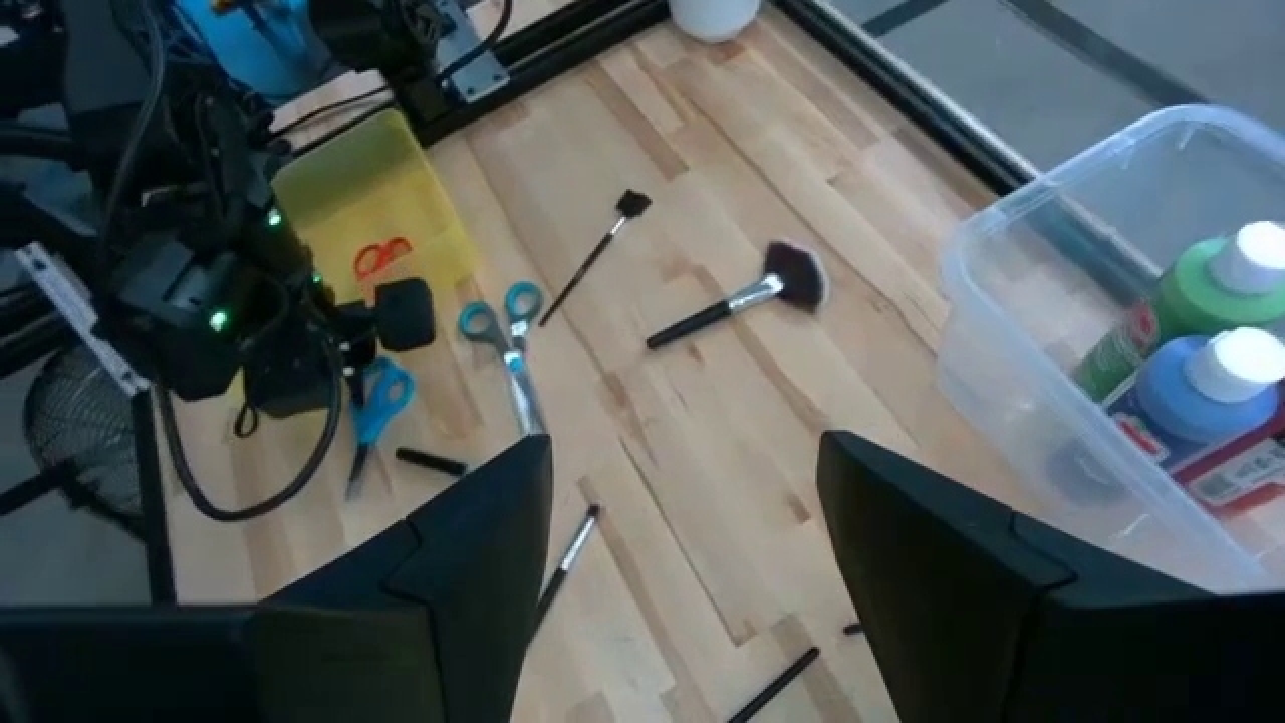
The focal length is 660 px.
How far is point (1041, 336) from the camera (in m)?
0.46
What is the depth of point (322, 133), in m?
0.72
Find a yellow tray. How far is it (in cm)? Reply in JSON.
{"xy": [364, 201], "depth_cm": 66.2}
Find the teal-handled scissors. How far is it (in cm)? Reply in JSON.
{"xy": [525, 300], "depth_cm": 56.8}
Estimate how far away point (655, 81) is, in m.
0.66
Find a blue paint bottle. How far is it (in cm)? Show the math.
Location: (1197, 398)
Edges: (1174, 339), (1228, 440)
Span in pixels = sqrt((1228 - 1174)^2 + (440 - 339)^2) = 115 px
Actual span: about 5.0 cm
Distance from the camera = focal length * actual span / span in pixels = 660 * 5.0 / 115 = 28.7 cm
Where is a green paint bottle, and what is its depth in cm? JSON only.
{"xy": [1219, 292], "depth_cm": 31.5}
